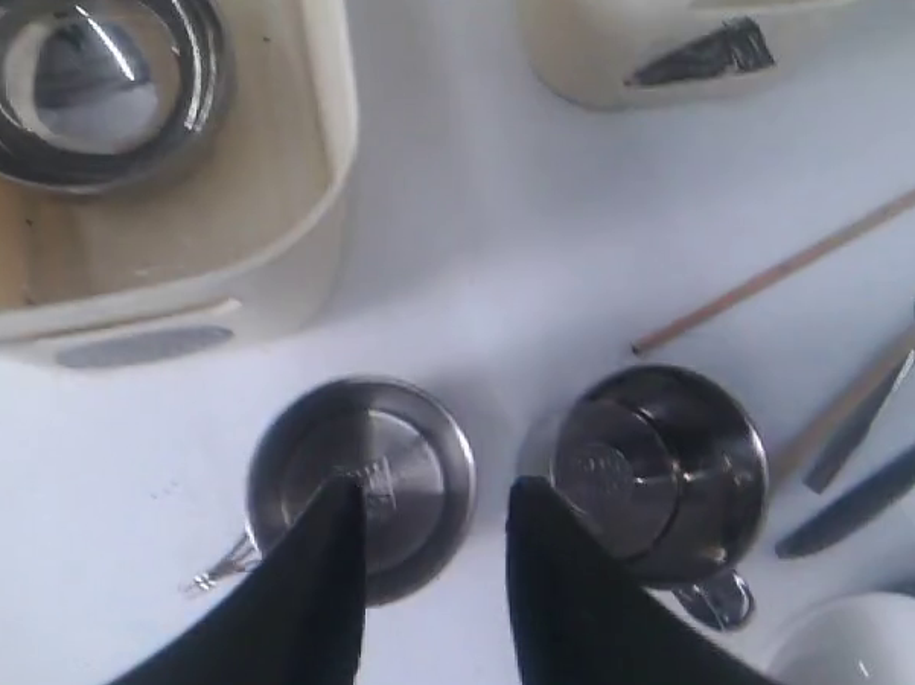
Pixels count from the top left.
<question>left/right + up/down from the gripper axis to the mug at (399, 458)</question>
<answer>0.5 in to the left; 4.2 in down.</answer>
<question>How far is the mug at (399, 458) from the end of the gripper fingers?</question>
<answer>9.1 in.</answer>
